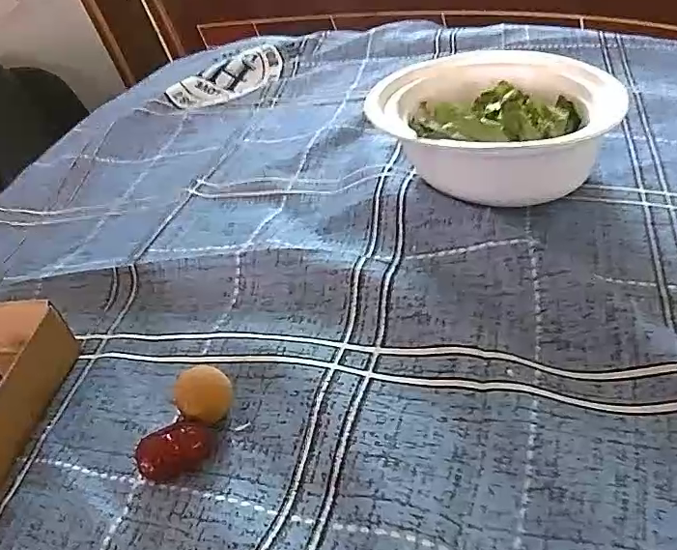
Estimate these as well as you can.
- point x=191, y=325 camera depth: 30.4 cm
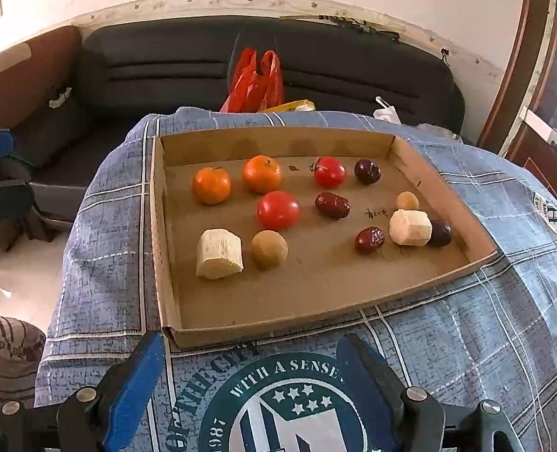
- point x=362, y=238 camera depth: 23.1 cm
